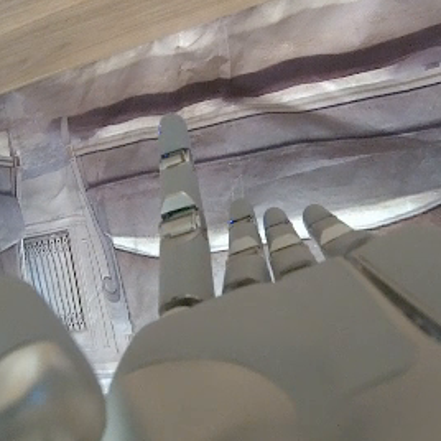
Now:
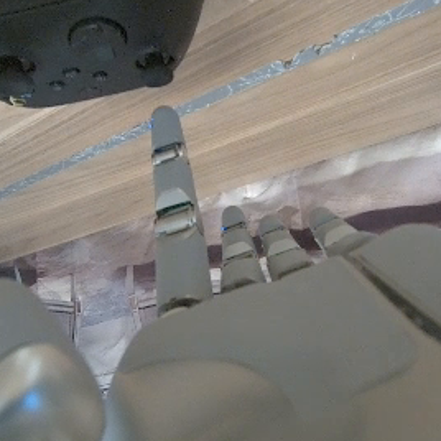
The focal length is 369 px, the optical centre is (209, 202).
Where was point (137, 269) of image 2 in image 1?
[71, 119]
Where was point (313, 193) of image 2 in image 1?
[241, 42]
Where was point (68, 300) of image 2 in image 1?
[7, 155]
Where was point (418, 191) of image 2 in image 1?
[336, 39]
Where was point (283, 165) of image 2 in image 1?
[213, 9]
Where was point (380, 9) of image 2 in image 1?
out of view
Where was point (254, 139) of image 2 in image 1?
out of view
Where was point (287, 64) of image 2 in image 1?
out of view
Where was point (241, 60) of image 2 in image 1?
out of view
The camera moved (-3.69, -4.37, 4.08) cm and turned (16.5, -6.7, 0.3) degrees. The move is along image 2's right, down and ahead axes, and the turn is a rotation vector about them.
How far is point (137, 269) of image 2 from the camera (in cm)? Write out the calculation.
Match in image 1: (71, 119)
Lens distortion: small, but non-square pixels can throw off triangulation
Depth: about 61.2 cm
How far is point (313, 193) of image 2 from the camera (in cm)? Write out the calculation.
Match in image 1: (241, 42)
Lens distortion: small, but non-square pixels can throw off triangulation
Depth: about 52.7 cm
